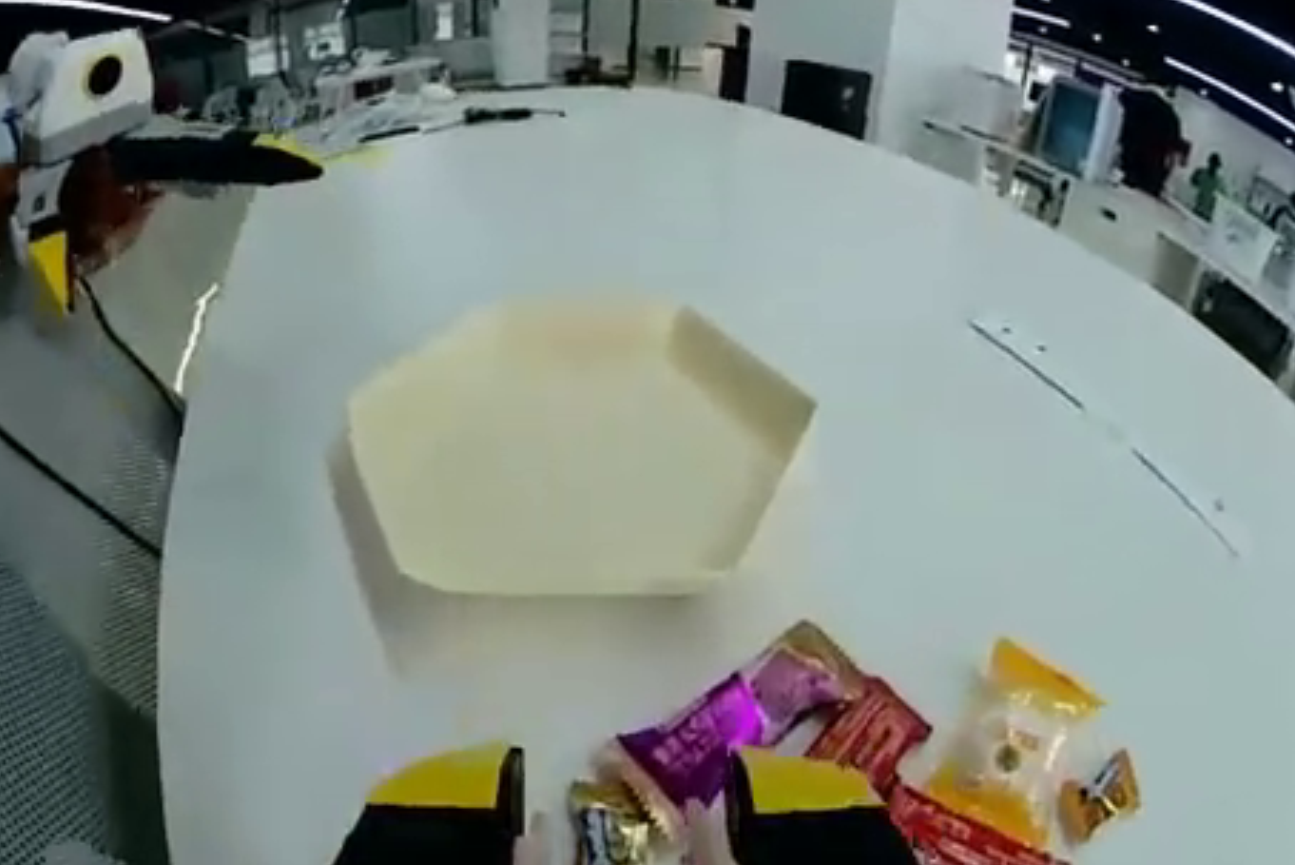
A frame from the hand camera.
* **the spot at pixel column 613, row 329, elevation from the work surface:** 0.8 inches
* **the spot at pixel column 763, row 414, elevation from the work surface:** 0.7 inches
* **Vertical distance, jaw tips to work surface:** 2.4 inches
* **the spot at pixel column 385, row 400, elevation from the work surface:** 1.0 inches
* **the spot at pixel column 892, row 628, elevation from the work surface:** 0.0 inches
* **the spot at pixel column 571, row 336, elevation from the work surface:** 0.6 inches
